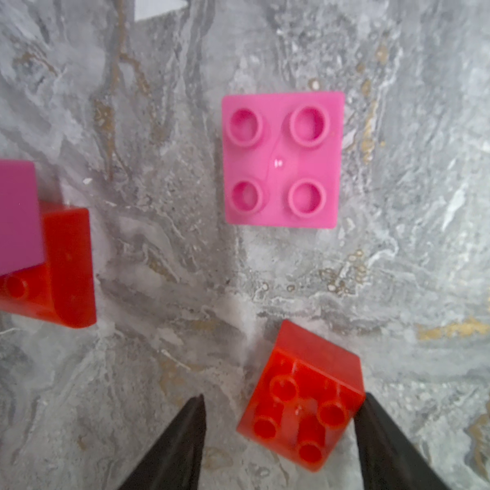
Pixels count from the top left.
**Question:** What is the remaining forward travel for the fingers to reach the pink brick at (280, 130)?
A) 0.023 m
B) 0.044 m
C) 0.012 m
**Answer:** C

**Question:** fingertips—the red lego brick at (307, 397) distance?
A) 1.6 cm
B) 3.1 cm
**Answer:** A

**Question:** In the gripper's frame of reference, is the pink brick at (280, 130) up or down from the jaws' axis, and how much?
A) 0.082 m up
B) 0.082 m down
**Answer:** A

